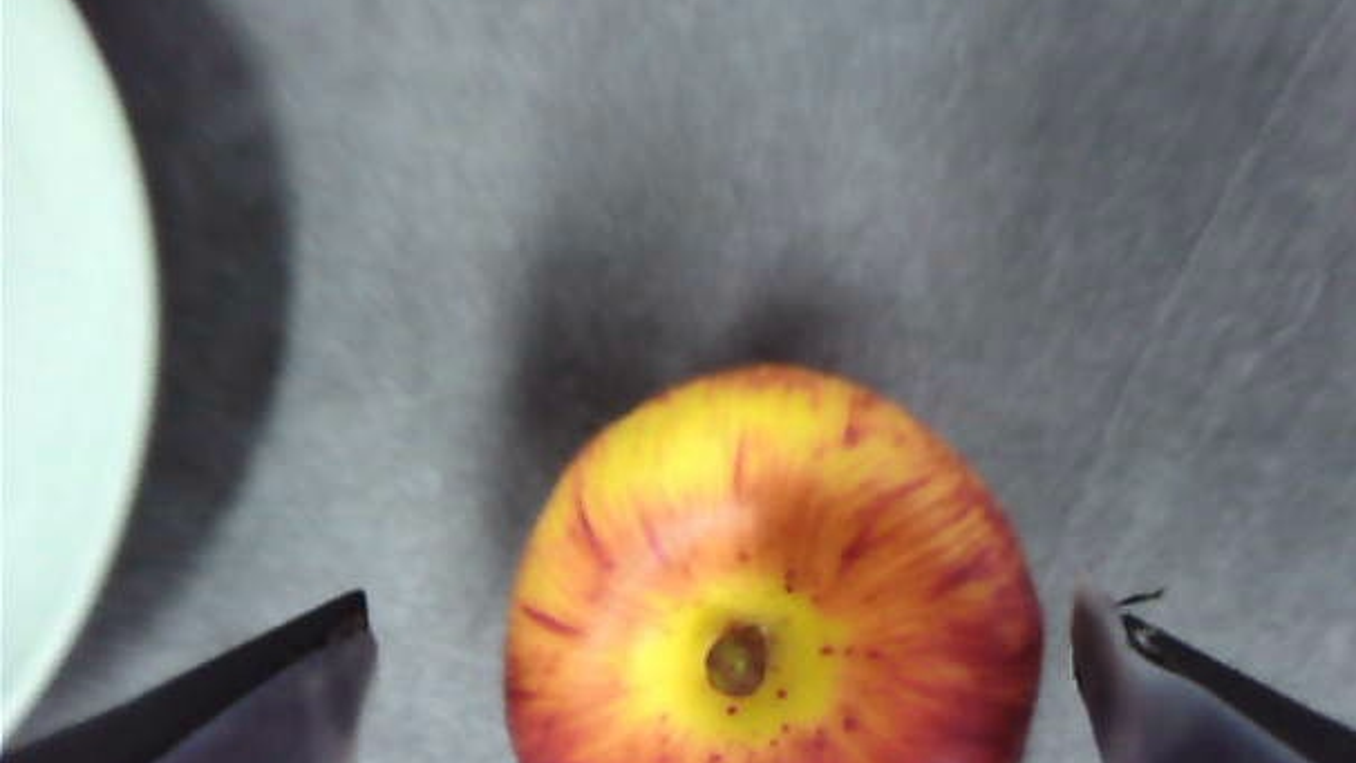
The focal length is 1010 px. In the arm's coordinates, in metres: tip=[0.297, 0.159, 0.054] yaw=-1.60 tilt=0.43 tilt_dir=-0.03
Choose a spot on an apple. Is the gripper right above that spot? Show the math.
Apple: at (775, 643)
Going straight down, the gripper lands at: (732, 621)
Offset right in the image ≈ 0.005 m
Offset up in the image ≈ 0.000 m
Image right, in the arm's axes = (cos(yaw), sin(yaw)) = (cos(-1.60), sin(-1.60)) = (-0.029, -1.000)
Image up, in the arm's axes = (-sin(yaw), cos(yaw)) = (1.000, -0.029)
Move = offset right × image right + offset up × image up = 0.005 × (-0.029, -1.000) + 0.000 × (1.000, -0.029) = (0.000, -0.005) m
Goal = tip + move = (0.297, 0.159) + (0.000, -0.005) = (0.297, 0.154) m
Distance to move = √(0.000² + (-0.005)²) = 0.005 m
Lined up (within 0.02 m)? 0.005 < 0.02, so yes
